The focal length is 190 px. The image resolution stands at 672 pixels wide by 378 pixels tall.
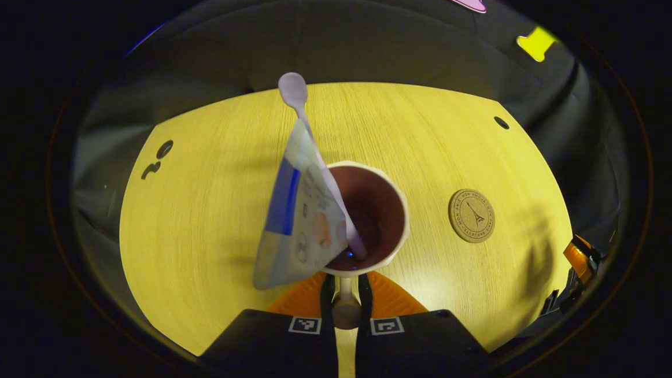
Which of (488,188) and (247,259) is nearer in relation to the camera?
(247,259)

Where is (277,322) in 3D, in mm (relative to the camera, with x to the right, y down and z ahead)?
(-27, 66, 58)

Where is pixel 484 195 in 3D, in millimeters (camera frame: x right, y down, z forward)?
(239, 12, 228)

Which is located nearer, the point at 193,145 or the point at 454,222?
the point at 454,222

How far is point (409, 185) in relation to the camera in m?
0.236

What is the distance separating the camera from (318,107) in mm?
311

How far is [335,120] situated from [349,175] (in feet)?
0.675

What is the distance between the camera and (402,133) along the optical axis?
28.3 centimetres

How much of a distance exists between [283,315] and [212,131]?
36.2 cm

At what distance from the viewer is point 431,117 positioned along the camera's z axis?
12.24 inches

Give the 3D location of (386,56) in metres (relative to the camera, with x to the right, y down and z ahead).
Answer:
(0.092, -0.292, 0.262)

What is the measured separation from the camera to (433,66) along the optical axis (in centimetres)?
28.0

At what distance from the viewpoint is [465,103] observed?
0.354 m

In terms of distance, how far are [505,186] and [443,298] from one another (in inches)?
9.97

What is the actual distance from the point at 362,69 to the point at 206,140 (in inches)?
13.54

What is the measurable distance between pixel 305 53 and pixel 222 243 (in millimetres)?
363

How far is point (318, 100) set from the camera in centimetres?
32.1

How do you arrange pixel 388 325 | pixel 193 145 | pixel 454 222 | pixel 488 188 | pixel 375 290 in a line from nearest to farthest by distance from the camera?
pixel 388 325
pixel 375 290
pixel 454 222
pixel 488 188
pixel 193 145

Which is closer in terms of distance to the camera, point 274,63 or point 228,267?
point 228,267

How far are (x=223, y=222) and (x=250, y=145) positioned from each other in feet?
0.458

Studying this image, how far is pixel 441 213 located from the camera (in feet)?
0.711

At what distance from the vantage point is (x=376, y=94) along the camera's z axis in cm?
33.8

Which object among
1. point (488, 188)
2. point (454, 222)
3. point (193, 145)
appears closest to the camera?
point (454, 222)
